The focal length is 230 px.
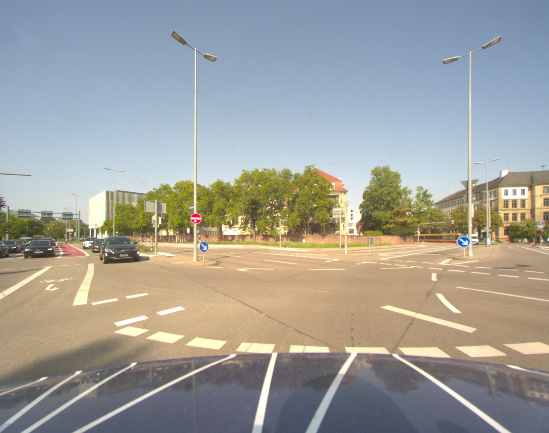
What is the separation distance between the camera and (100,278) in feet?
31.8

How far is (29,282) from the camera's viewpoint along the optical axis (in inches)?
362

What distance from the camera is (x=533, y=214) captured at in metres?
77.1

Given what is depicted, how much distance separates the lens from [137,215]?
7642 centimetres

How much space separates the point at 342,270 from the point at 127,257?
12.3 metres

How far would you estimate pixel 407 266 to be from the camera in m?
11.2

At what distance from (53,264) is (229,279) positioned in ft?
45.7

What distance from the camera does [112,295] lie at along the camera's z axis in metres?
6.69

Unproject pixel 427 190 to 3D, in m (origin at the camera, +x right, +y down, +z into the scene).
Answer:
(39.56, -6.47, 61.06)

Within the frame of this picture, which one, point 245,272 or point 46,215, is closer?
point 245,272

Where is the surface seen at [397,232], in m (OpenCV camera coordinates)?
(31.23, 4.22, 59.06)

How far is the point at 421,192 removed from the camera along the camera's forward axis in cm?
6243

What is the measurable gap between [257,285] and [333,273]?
11.1ft

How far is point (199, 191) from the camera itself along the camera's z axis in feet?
199

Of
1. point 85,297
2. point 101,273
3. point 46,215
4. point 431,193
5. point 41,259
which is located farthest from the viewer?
point 431,193

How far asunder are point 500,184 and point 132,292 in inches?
4339

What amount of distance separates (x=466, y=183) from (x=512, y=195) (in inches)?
3746

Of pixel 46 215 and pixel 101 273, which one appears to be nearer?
pixel 101 273

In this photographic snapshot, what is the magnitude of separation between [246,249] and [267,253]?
6404 millimetres

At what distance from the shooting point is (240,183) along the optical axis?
5717 cm

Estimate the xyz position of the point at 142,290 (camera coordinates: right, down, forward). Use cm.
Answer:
(-410, 233, 713)

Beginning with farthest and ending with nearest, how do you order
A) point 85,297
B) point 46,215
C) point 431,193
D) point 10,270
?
point 431,193 > point 46,215 > point 10,270 > point 85,297

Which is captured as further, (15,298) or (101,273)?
(101,273)
